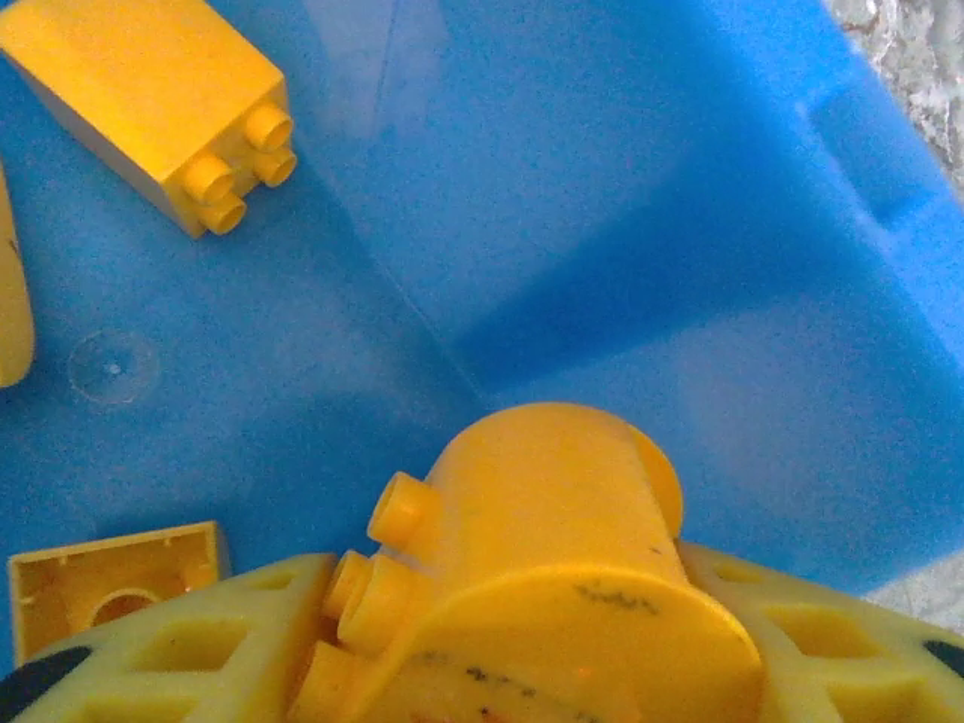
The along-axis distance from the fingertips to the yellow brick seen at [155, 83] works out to 0.049 m.
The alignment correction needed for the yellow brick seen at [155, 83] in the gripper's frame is 0.063 m to the left and 0.072 m up.
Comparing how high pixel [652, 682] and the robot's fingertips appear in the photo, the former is lower.
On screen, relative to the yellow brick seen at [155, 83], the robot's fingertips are lower.
